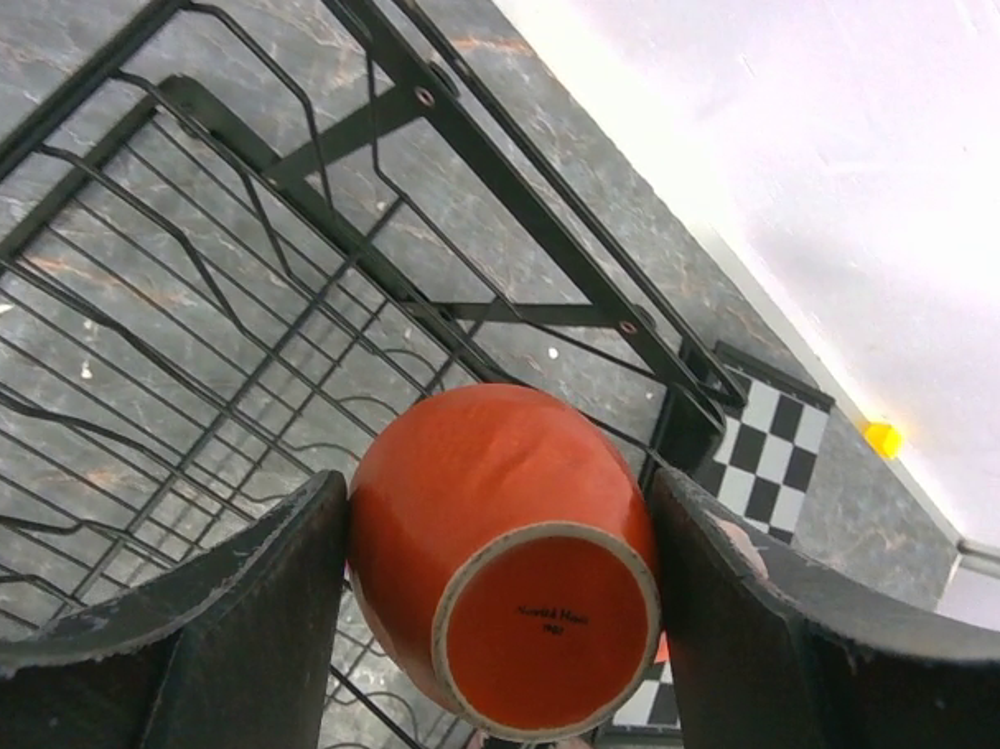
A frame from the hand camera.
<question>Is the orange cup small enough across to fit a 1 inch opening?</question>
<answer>no</answer>
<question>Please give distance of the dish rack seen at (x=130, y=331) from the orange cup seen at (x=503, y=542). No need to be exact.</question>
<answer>That's roughly 13 inches.</answer>
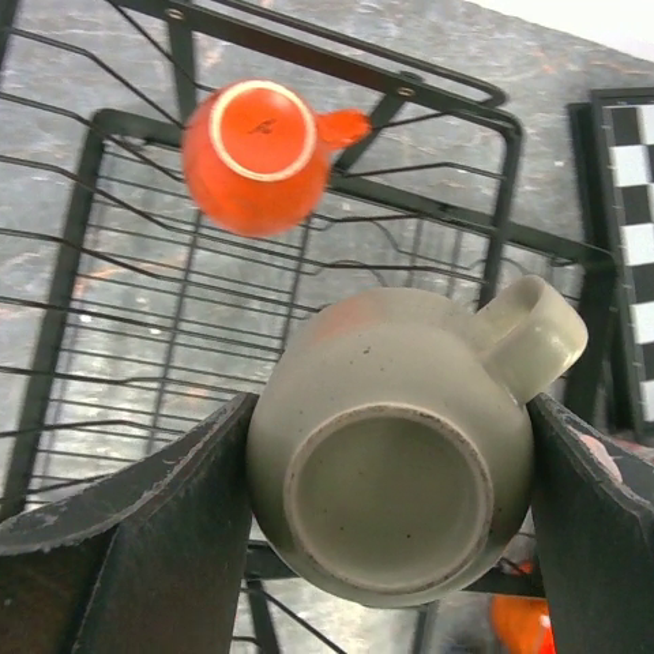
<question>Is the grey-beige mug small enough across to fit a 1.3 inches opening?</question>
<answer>no</answer>
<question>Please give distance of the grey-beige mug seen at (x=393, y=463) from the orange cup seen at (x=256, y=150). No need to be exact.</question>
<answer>That's roughly 6 inches.</answer>
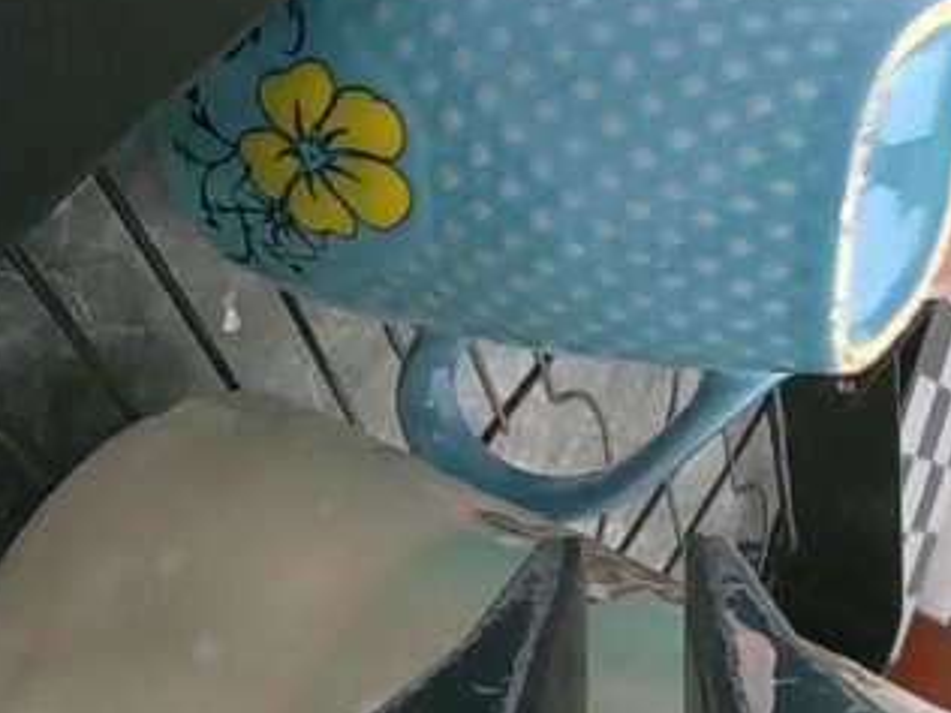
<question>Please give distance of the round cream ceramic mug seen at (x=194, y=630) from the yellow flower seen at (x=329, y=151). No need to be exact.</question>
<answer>That's roughly 3 inches.</answer>
